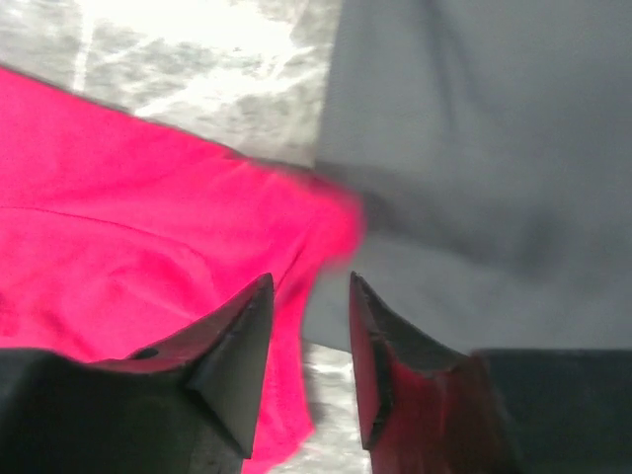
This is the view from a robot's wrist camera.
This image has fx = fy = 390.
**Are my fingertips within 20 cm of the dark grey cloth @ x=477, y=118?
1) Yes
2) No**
1

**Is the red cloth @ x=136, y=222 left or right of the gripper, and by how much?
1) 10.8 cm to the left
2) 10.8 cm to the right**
1

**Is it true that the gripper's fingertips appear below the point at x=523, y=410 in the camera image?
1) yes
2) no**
2

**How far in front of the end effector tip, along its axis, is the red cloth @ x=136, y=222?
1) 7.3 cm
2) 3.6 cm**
1

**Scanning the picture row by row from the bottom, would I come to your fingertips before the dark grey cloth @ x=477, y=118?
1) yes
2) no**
1

